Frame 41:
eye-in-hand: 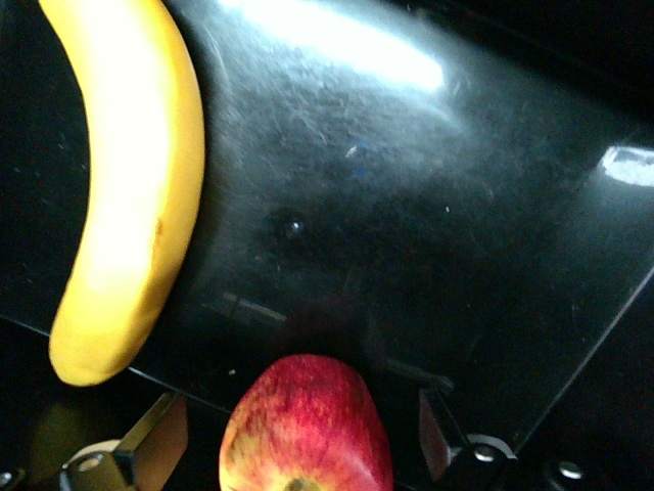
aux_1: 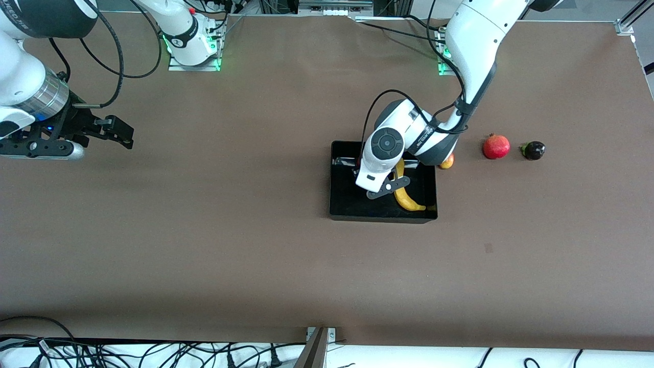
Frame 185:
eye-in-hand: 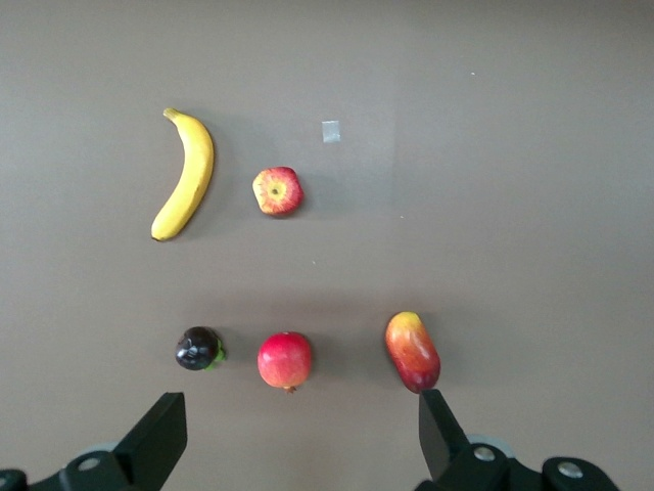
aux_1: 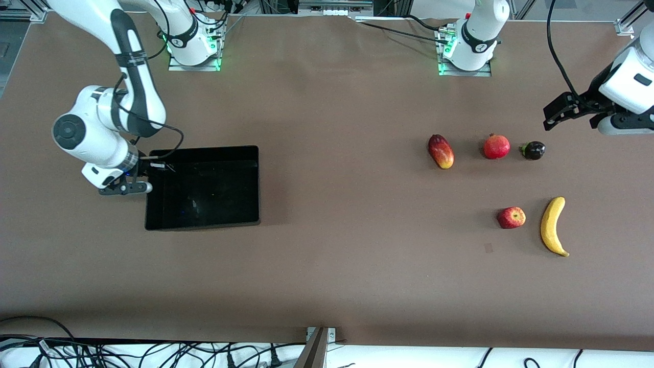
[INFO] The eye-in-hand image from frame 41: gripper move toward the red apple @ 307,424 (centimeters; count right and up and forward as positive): (0.2, -0.2, -1.6)
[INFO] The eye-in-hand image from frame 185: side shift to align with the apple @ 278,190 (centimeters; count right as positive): -5.9
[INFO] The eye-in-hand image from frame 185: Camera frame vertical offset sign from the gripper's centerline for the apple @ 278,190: up
